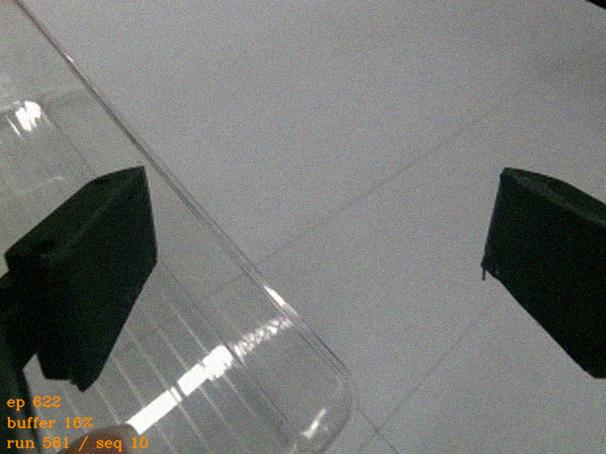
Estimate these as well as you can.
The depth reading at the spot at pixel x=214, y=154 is 24.7 centimeters.
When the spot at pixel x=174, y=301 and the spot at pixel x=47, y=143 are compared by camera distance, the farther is the spot at pixel x=47, y=143.
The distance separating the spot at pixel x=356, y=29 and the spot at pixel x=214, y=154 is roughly 20.7 centimeters.
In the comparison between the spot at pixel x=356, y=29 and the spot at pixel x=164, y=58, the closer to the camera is the spot at pixel x=164, y=58.
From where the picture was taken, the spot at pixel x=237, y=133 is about 26.2 centimeters away.
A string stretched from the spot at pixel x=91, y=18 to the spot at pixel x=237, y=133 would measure 16.4 centimeters.
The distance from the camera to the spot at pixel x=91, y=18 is 31.2 centimeters.
